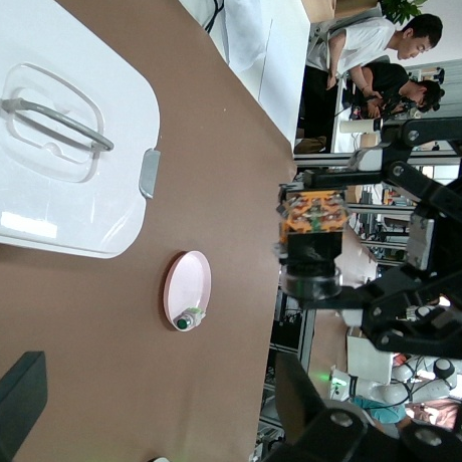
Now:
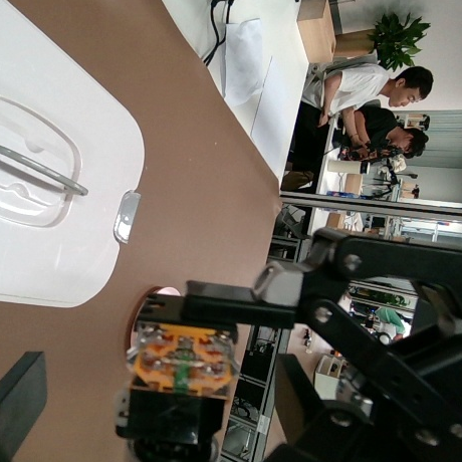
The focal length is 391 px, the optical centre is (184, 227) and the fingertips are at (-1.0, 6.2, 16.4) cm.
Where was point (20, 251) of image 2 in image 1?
[60, 204]
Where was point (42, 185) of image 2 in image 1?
[72, 143]
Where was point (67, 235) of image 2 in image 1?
[99, 190]
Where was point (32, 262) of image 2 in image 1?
[71, 214]
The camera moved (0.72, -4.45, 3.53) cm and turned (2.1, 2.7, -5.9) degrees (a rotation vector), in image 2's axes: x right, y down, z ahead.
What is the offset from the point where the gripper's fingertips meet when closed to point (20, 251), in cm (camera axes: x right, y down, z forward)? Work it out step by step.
In image 1: (60, 204)
Lens distortion: small
With the camera's turn undone = (60, 204) rotated by (-2.1, -2.7, 5.9) degrees = (42, 204)
Shift in y = 204 - 251 = -47 px
Pixels from centre = 204 - 227 = -23 px
Depth = (focal length · move down - pixels from centre · move ahead) / shift = (391 · (-4.45) - (-23) · 3.53) / (-47) = (-1739.95 - (-81.19)) / (-47) = -1658.76 / (-47) = 35.3 cm
Right of the camera ≈ -15.0 cm
Down from the camera ≈ 2.2 cm
Offset = (right, down, depth) - fingertips = (-15.0, 2.2, 35.3) - (-1.0, 6.2, 16.4) = (-14.0, -4.0, 18.9) cm
Between the fingers? no
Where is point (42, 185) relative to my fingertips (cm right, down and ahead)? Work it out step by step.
In image 1: (72, 143)
Lens distortion: small
With the camera's turn undone = (72, 143) rotated by (-2.1, -2.7, 5.9) degrees = (61, 145)
Shift in y = 145 - 185 = -40 px
Pixels from centre = 145 - 227 = -82 px
Depth = (focal length · move down - pixels from centre · move ahead) / shift = (391 · (-4.45) - (-82) · 3.53) / (-40) = (-1739.95 - (-289.46)) / (-40) = -1450.49 / (-40) = 36.3 cm
Right of the camera ≈ -13.3 cm
Down from the camera ≈ -3.9 cm
Offset = (right, down, depth) - fingertips = (-13.3, -3.9, 36.3) - (-1.0, 6.2, 16.4) = (-12.3, -10.1, 19.9) cm
Between the fingers? no
